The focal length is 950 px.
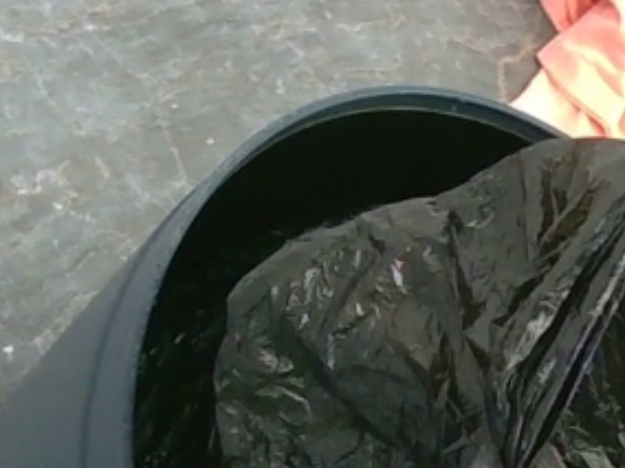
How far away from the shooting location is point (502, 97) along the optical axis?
2.312ft

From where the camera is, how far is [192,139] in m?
0.557

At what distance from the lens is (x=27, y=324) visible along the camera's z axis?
1.541 ft

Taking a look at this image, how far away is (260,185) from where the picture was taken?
0.884 ft

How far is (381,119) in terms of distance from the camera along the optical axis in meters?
0.276

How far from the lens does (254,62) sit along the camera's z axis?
603 mm

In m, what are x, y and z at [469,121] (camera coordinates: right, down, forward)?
(0.047, -0.033, 0.285)

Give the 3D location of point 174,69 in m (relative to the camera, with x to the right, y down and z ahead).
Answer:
(-0.072, -0.090, 0.573)

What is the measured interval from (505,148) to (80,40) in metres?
0.320

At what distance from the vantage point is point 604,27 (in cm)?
70.1

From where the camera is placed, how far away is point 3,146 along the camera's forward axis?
1.654 ft

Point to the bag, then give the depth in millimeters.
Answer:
(507, 346), 141 millimeters
